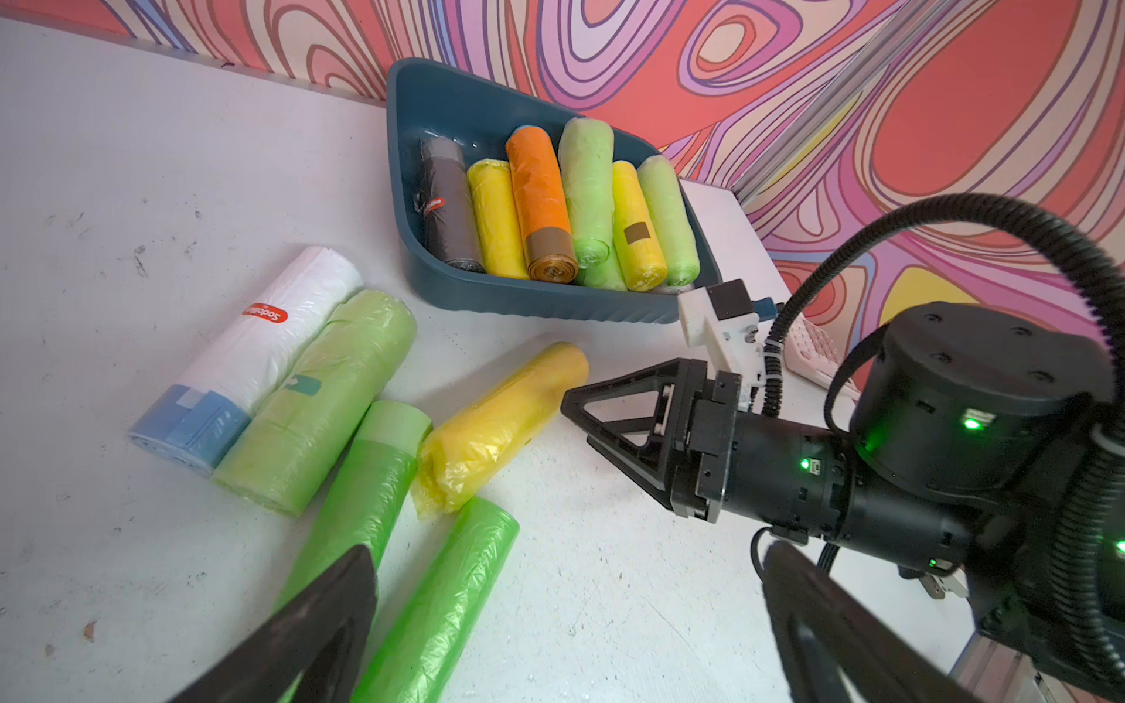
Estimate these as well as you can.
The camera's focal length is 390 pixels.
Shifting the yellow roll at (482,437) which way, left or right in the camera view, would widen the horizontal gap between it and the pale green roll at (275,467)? Right
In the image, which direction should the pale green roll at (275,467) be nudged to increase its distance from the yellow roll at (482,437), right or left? Left
